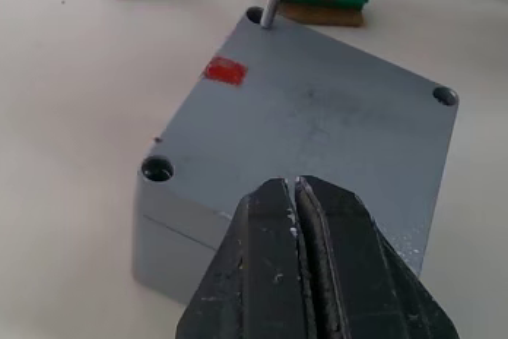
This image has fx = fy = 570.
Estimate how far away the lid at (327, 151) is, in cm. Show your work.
Actual size ≈ 7.1 cm
Edges: (174, 116), (441, 177)
Size in pixels = √((441 − 174)² + (177 − 116)²) = 274 px
Distance from the camera = focal length × actual size / size in pixels = 570 × 7.1 / 274 = 14.8 cm
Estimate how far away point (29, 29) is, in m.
0.222
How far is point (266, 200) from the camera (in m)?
0.083
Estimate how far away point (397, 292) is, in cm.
6.5
